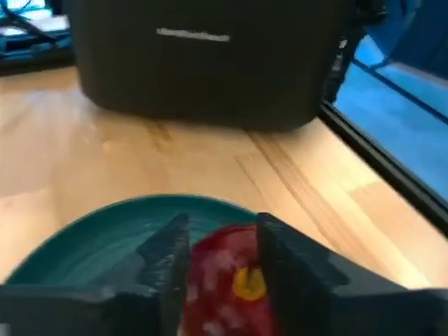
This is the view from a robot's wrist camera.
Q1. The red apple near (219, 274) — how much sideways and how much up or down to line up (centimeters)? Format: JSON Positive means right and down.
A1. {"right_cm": 0.0, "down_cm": 2.2}

